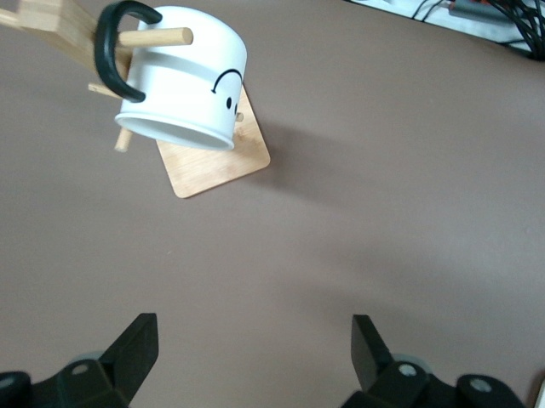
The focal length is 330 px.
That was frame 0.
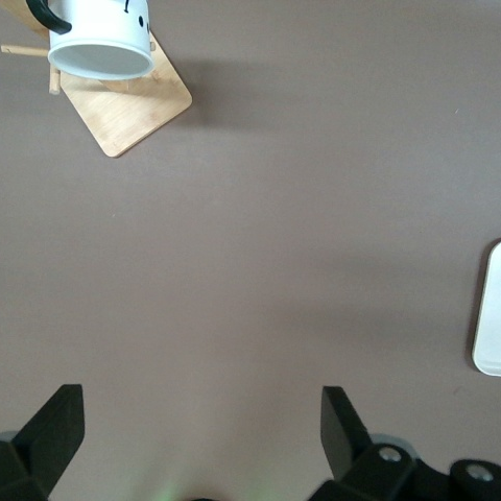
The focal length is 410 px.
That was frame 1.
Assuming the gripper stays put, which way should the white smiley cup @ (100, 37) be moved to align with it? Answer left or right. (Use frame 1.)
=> right
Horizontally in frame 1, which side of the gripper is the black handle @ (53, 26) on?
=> left
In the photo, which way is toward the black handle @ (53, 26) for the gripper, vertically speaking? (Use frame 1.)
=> up
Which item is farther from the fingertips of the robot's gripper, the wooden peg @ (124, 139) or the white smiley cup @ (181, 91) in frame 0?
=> wooden peg
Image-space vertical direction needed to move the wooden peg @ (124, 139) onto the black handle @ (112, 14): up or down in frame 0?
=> up
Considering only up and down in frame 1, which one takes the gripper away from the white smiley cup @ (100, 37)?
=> down
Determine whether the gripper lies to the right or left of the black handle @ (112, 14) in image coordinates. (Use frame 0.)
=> right
